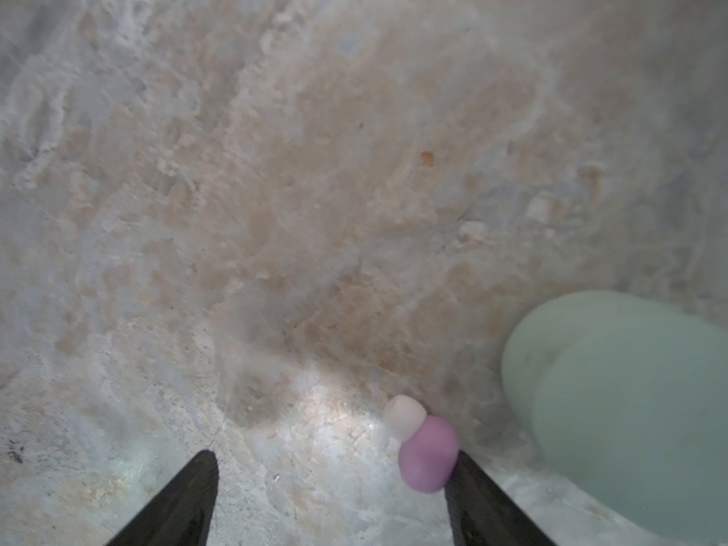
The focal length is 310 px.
(1) Depth to the mint-green case at <650, 417>, please.
Solution: about 70 mm
(2) Please compute the straight-line distance between pixel <323, 470> and the lilac earbud at <429, 453>.
Solution: about 40 mm
(3) depth of the lilac earbud at <429, 453>
Solution: about 89 mm
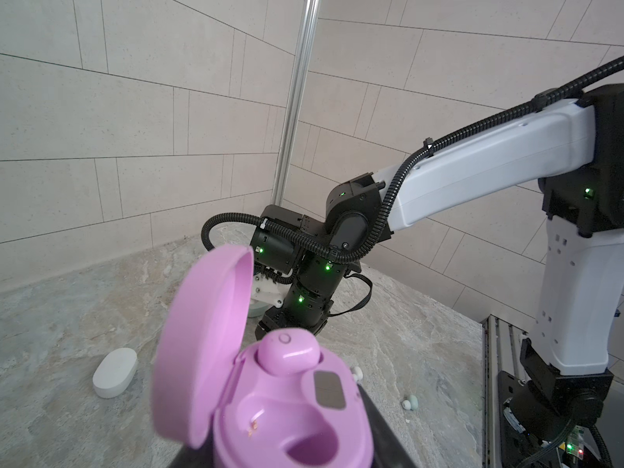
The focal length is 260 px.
(4) Depth to the lilac case at <286, 405>, please.
Solution: about 68 mm
(5) Please compute the straight-line distance between the lilac case at <286, 405> and pixel <130, 39>.
Solution: about 604 mm
(6) depth of pixel <286, 387>
Solution: about 73 mm
